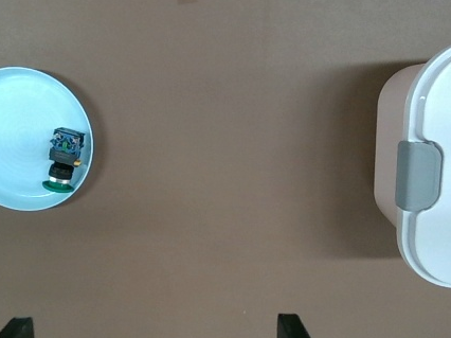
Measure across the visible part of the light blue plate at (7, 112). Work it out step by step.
Real span: about 18.3 cm
Opposite edges: (21, 68), (21, 210)
Span in the image = 210 - 68 = 142 px
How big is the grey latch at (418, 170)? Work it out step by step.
Real span: about 6.2 cm
Opposite edges: (417, 210), (420, 142)
Span in the image = sqrt((420 - 417)^2 + (210 - 142)^2) = 68 px
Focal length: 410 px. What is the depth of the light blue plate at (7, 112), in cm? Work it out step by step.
Distance = focal length * real span / span in the image = 410 * 18.3 / 142 = 52.8 cm
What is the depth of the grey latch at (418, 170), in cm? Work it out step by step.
Distance = focal length * real span / span in the image = 410 * 6.2 / 68 = 37.4 cm
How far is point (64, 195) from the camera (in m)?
0.53
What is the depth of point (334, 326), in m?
0.58
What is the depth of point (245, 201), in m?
0.54
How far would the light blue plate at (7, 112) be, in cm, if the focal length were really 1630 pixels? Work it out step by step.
Distance = focal length * real span / span in the image = 1630 * 18.3 / 142 = 210.1 cm
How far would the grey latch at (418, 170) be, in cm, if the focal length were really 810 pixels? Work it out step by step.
Distance = focal length * real span / span in the image = 810 * 6.2 / 68 = 73.9 cm
